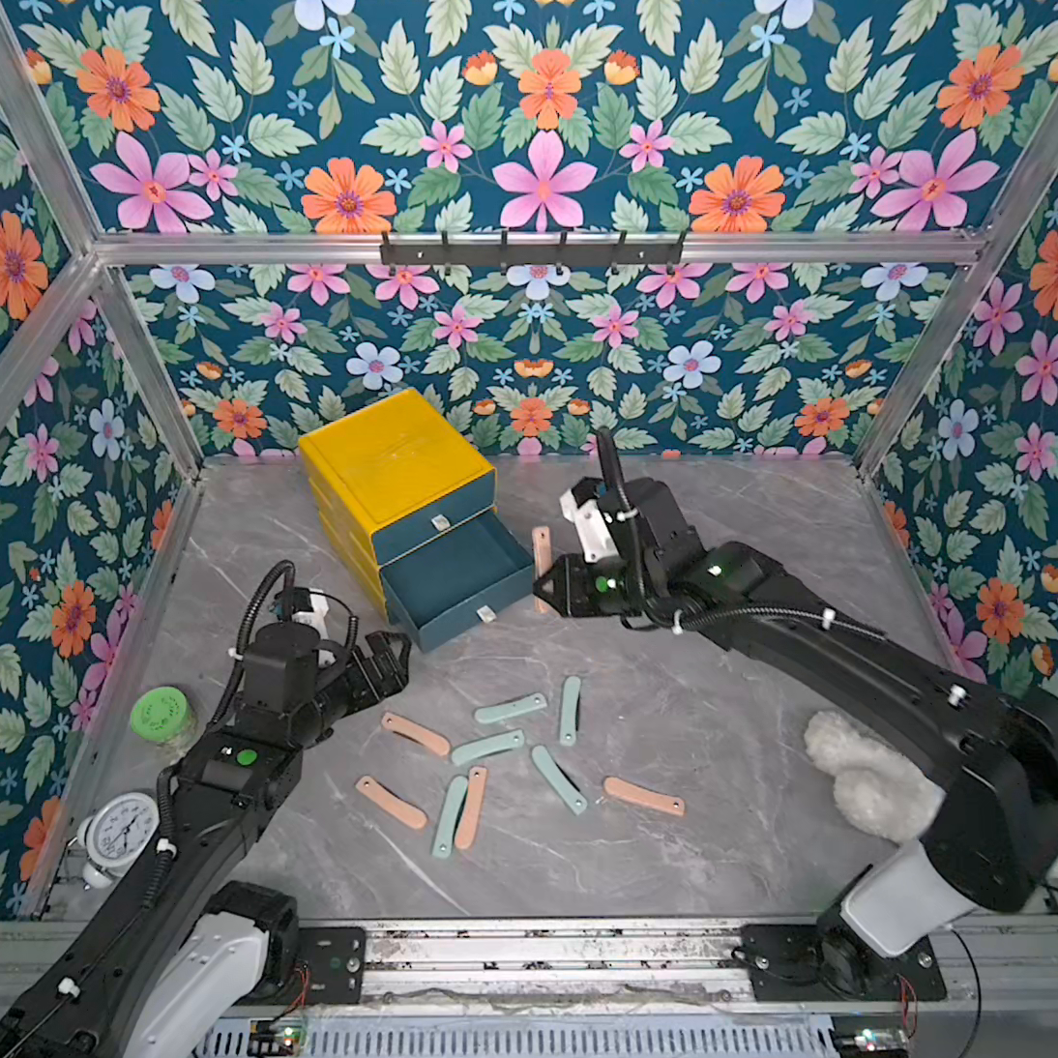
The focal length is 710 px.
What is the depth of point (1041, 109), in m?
0.831
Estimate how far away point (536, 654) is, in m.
0.996
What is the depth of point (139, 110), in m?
0.824
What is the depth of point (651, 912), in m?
0.797
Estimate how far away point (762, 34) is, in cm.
76.7
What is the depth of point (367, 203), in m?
0.915
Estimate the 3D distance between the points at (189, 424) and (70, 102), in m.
0.497
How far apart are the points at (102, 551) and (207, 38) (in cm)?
66.7
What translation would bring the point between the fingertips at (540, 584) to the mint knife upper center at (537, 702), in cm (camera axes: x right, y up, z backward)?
0.4, -16.7, -12.3
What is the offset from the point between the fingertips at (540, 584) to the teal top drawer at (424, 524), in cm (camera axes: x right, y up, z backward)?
-14.1, 6.9, -7.0
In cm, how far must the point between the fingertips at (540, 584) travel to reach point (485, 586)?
9.6
